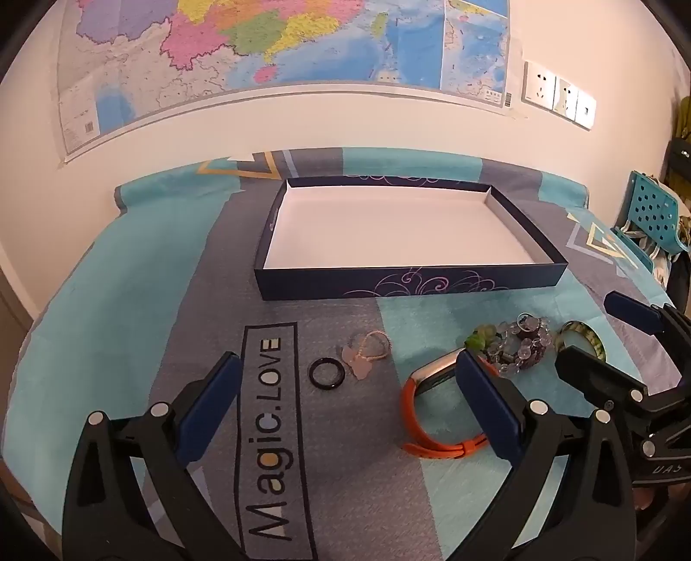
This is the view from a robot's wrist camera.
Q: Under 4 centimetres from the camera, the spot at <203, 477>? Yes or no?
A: No.
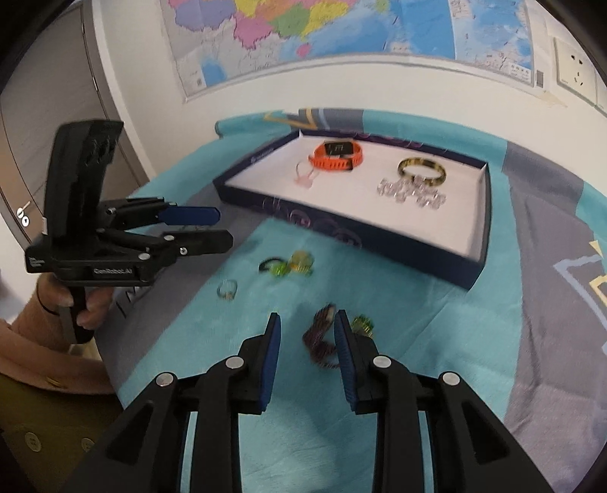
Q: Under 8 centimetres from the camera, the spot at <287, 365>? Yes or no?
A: No.
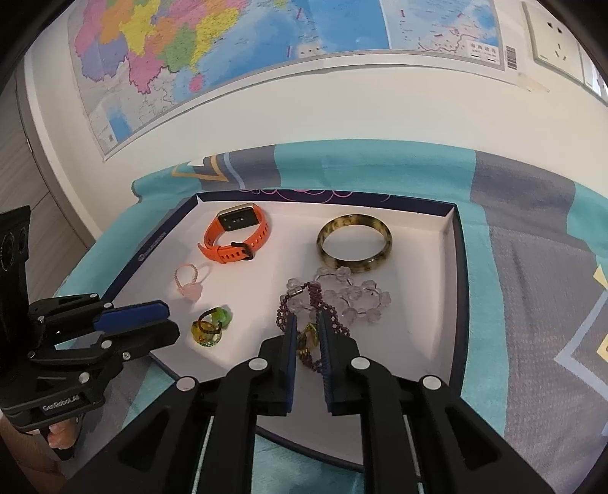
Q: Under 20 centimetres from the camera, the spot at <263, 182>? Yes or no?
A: No.
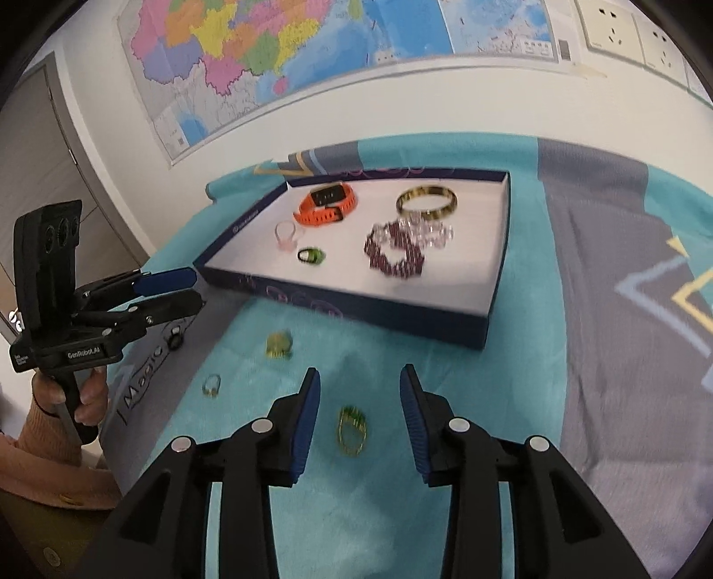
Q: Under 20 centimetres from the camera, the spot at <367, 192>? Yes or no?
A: No.
